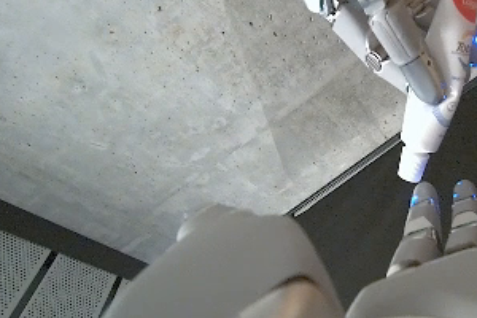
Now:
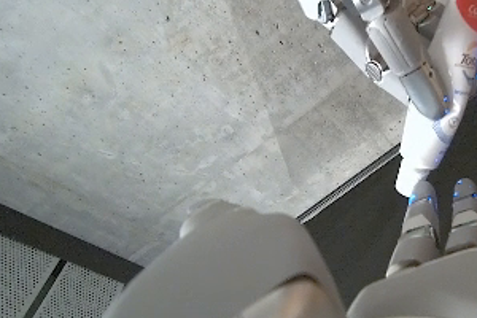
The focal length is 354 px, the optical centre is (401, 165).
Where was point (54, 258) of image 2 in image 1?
[46, 250]
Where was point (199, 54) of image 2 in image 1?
[192, 45]
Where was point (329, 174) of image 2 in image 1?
[323, 166]
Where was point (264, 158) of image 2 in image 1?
[258, 150]
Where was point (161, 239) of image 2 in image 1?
[154, 231]
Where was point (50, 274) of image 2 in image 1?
[41, 265]
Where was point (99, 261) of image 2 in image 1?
[91, 253]
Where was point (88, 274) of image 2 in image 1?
[79, 265]
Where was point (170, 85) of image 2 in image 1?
[163, 75]
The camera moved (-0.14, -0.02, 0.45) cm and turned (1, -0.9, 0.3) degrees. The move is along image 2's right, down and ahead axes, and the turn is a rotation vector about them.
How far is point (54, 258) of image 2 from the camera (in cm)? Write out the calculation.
In image 1: (46, 250)
Lens distortion: small, but non-square pixels can throw off triangulation
Estimated depth ≈ 111.9 cm
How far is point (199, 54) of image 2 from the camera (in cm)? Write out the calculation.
In image 1: (192, 45)
Lens distortion: small, but non-square pixels can throw off triangulation
Estimated depth ≈ 87.0 cm
